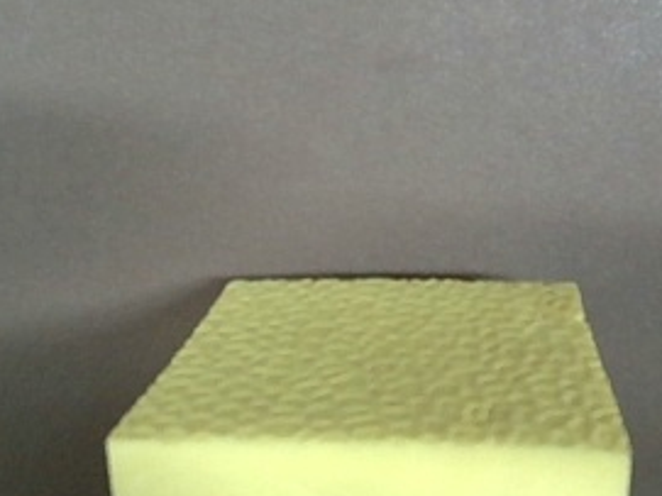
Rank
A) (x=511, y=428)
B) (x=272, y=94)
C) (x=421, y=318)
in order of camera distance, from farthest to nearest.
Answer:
(x=272, y=94)
(x=421, y=318)
(x=511, y=428)

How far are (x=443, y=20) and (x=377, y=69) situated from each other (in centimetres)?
1.5

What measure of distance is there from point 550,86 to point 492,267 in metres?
0.036

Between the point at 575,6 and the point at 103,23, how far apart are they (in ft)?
0.278

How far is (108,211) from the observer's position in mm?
171

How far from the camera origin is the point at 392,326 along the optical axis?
0.485ft

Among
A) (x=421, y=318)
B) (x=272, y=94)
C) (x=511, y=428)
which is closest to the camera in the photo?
(x=511, y=428)

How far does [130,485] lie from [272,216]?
0.223 feet

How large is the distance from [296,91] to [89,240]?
45mm

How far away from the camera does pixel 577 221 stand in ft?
0.587

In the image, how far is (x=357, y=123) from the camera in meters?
0.172

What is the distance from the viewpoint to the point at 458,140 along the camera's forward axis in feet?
0.572

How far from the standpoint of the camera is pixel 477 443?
0.361ft

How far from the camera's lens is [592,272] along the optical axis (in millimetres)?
181

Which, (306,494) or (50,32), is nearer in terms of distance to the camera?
(306,494)

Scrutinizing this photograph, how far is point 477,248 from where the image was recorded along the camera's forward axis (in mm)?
178

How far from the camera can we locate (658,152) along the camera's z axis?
17.8cm

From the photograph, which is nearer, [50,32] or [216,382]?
[216,382]

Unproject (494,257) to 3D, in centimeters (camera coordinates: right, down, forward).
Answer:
(3.1, 0.2, 17.9)

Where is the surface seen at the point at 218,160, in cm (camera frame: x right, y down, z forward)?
(-2.0, -1.6, 17.1)

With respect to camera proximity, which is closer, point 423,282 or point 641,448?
point 423,282

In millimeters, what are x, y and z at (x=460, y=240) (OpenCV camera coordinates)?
(25, -1, 178)

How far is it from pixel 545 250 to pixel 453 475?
0.257 ft
